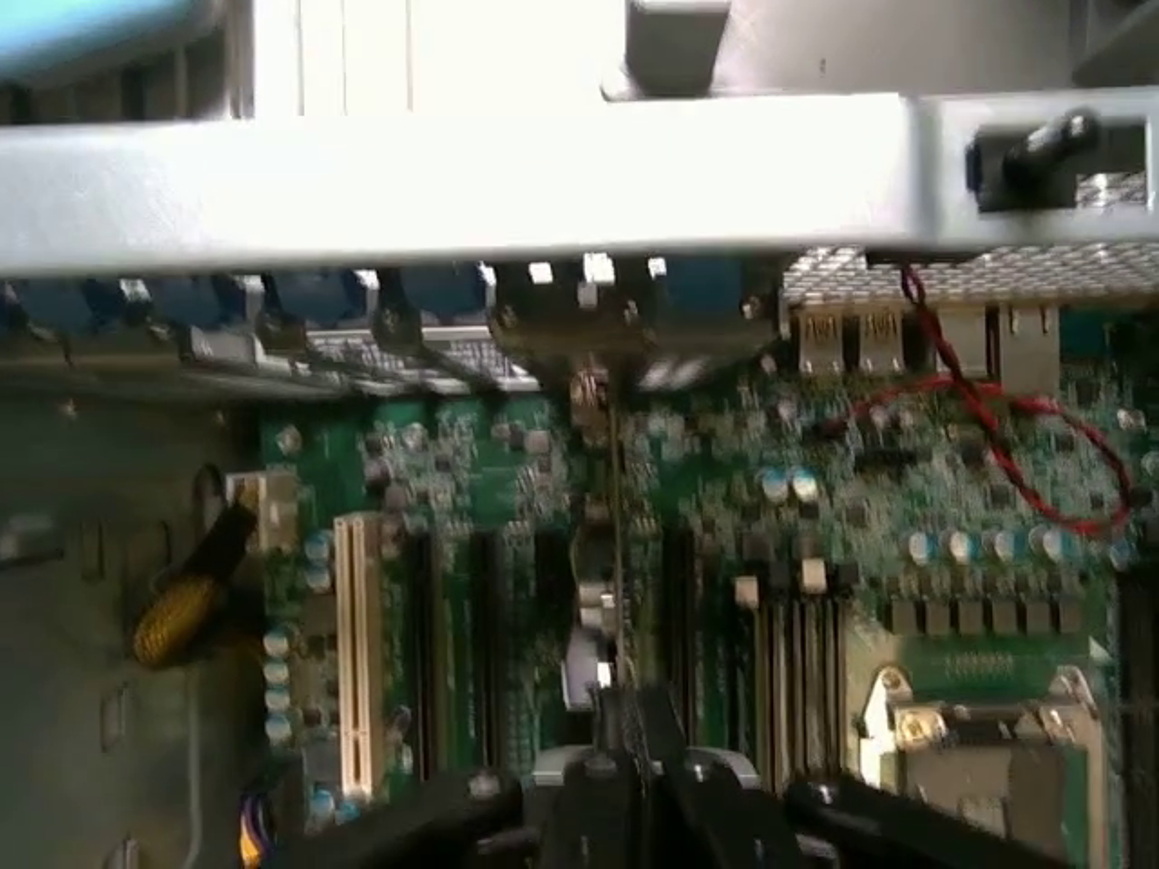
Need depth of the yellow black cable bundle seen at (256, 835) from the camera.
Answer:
20.1 cm
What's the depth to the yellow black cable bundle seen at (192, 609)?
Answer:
16.7 cm
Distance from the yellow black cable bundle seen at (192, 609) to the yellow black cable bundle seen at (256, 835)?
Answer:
8.0 cm
